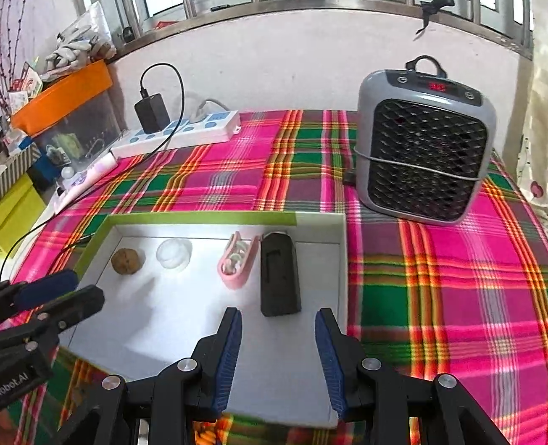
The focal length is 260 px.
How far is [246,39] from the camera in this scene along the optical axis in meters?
0.404

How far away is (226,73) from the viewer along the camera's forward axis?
0.460m

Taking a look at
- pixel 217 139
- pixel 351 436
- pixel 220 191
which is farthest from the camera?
pixel 217 139

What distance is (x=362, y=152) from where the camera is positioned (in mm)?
200

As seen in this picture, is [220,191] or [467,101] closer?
[467,101]

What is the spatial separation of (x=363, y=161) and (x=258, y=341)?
0.533ft

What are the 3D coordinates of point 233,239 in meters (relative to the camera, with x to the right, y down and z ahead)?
(-0.033, 0.014, 0.209)

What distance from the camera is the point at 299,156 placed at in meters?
0.324

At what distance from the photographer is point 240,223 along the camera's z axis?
0.706ft

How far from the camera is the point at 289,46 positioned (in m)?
0.402

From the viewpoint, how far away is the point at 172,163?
1.204 feet

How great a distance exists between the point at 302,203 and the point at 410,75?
0.527ft

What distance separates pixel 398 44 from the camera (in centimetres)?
34.8

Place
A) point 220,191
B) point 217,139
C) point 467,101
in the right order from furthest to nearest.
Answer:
point 217,139, point 220,191, point 467,101

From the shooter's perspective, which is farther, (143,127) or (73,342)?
(143,127)

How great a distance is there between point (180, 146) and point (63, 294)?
31.2 centimetres

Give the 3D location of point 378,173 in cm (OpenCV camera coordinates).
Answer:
(8.5, -4.2, 19.7)

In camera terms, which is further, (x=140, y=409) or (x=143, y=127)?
(x=143, y=127)

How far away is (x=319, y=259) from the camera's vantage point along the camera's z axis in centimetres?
20.5

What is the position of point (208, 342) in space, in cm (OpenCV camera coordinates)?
(-2.5, 4.5, 8.8)

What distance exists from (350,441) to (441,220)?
0.626 feet

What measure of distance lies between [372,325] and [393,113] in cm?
15.3

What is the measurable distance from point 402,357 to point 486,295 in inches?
3.94
